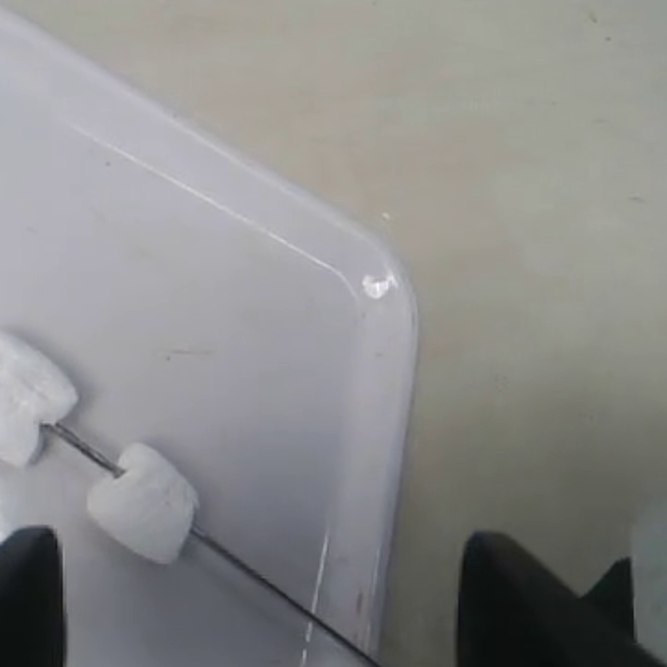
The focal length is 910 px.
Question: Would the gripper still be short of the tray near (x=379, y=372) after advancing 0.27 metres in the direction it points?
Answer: no

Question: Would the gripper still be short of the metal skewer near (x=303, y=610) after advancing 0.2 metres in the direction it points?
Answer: no

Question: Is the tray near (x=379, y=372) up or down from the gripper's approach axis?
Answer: down

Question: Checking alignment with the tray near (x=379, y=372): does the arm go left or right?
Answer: right

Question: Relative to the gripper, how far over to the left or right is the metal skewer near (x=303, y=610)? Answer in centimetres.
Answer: right: 1.2 centimetres

